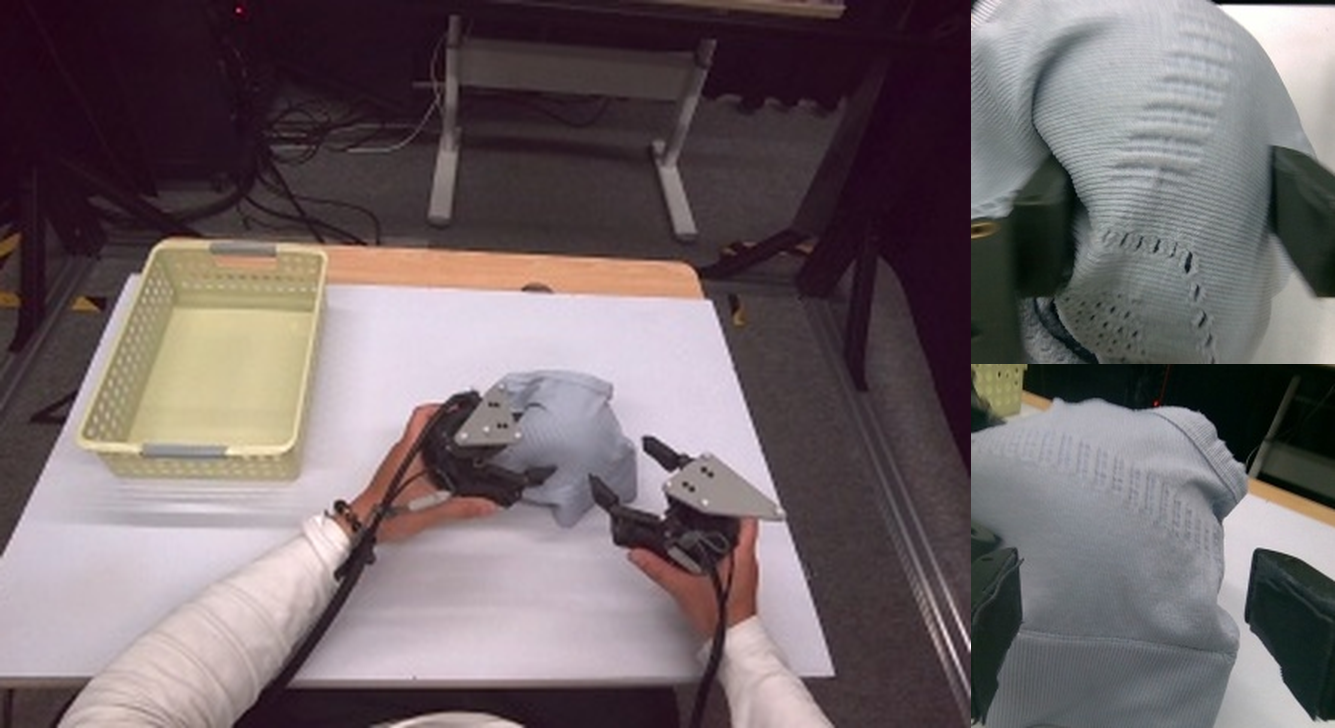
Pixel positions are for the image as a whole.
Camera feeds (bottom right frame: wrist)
the garment near (1118, 596) vs the point at (1248, 508) nearer - the garment near (1118, 596)
distance camera to the point at (1089, 484) - 13.4cm
estimated depth of the point at (1203, 636) - 13.0cm
deeper object, the point at (1018, 414) vs the point at (1012, 490) - the point at (1018, 414)
the garment near (1118, 596) / the point at (1176, 545) distance - 3.3cm
the point at (1329, 398)/the point at (1176, 545) farther from lens - the point at (1329, 398)
